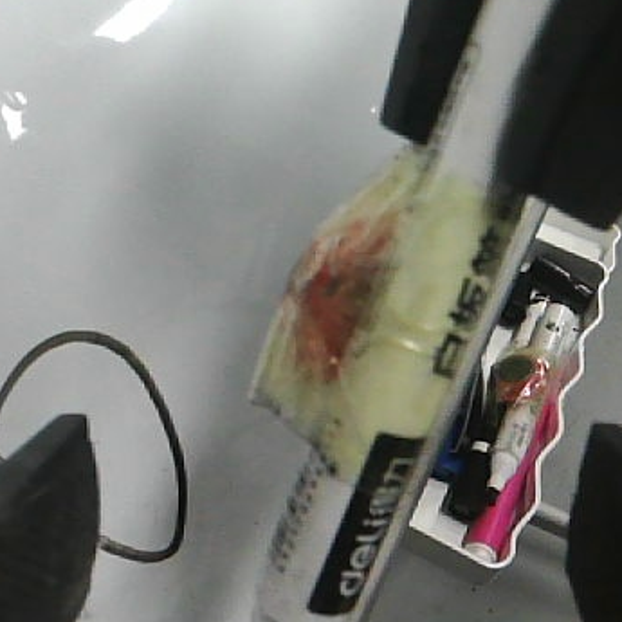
Straight-line distance, gripper fingertips to the red stain at (338, 305)?
[A] 3.9cm
[B] 2.4cm
=> [B] 2.4cm
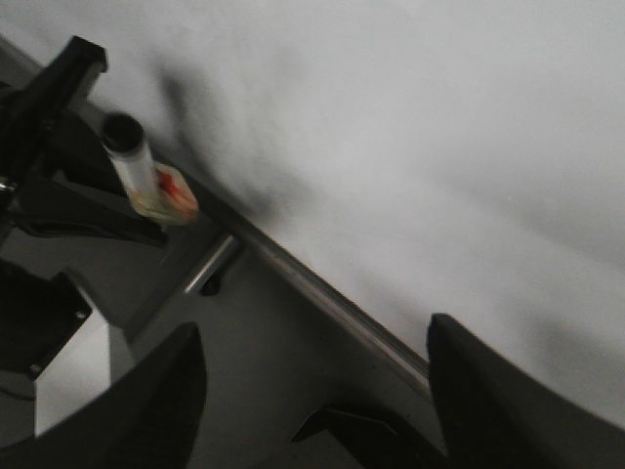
Straight-line distance, gripper fingertips to the held pen at (132, 161)?
[A] 32.0cm
[B] 15.7cm
=> [B] 15.7cm
